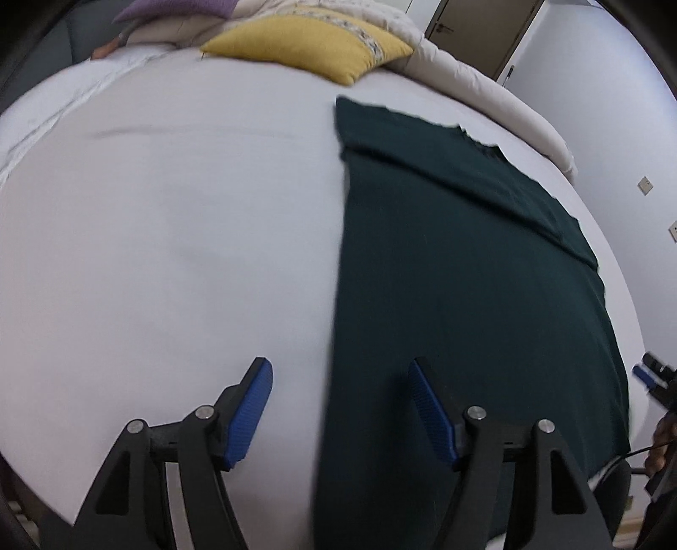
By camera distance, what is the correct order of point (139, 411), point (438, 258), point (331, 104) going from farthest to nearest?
point (331, 104)
point (438, 258)
point (139, 411)

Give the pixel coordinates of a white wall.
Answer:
[613, 126]

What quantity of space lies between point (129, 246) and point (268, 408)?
0.138 meters

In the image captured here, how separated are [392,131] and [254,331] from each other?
0.925ft

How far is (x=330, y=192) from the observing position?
0.651ft

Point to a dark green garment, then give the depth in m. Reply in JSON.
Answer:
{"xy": [457, 275], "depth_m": 0.175}

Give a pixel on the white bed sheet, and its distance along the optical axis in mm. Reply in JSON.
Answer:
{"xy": [169, 233], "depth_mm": 143}

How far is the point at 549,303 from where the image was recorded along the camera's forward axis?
19.3 cm

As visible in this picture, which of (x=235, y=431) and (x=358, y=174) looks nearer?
(x=235, y=431)

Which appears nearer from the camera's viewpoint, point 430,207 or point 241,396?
point 241,396

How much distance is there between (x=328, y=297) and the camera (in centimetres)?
15.1

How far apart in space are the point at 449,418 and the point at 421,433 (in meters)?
0.059

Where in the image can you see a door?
(478, 30)

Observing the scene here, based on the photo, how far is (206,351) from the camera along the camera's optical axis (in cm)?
11.8

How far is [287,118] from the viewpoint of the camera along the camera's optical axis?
0.252 metres

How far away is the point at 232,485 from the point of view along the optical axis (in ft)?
0.291

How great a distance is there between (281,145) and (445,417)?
25.1cm

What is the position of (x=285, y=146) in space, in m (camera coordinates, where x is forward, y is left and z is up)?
(0.218, 0.051, 0.141)

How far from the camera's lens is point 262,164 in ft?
0.647

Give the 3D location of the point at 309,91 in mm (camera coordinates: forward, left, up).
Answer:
(320, 46, 321)

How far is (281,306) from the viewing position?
14.1cm

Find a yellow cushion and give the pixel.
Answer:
(308, 46)
